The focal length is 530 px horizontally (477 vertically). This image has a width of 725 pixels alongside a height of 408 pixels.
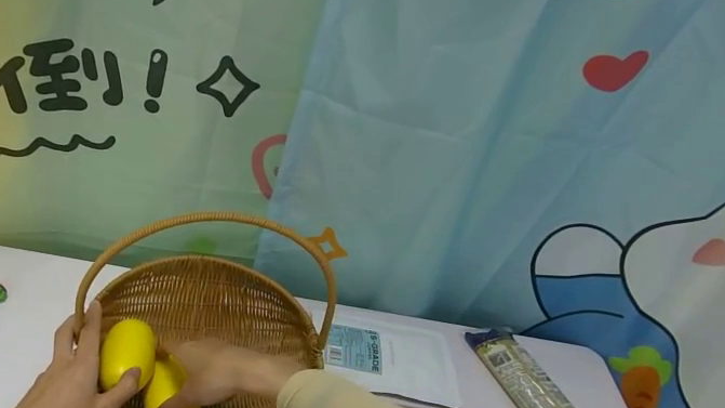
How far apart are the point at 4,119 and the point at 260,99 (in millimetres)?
307

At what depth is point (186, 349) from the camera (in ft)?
1.57

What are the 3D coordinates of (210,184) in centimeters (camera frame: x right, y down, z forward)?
(-20.0, -3.1, 69.2)

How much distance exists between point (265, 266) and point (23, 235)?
0.36m

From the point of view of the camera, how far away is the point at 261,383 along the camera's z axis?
1.391 feet

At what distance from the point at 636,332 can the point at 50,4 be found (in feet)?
2.85

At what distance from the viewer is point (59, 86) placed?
0.58 metres

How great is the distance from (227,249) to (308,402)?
417 millimetres

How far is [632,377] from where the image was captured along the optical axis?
85.8cm

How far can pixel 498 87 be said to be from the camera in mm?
591

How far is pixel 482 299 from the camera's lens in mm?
889

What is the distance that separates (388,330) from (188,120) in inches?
16.47

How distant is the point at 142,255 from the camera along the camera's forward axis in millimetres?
726

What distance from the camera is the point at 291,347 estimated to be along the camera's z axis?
0.61 meters

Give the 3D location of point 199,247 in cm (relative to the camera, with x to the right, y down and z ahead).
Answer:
(-24.0, 6.9, 76.1)

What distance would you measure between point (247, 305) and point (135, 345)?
164 mm

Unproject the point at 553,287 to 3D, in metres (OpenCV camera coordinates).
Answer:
(0.269, 0.137, 0.851)

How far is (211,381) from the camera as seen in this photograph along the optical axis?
437 millimetres
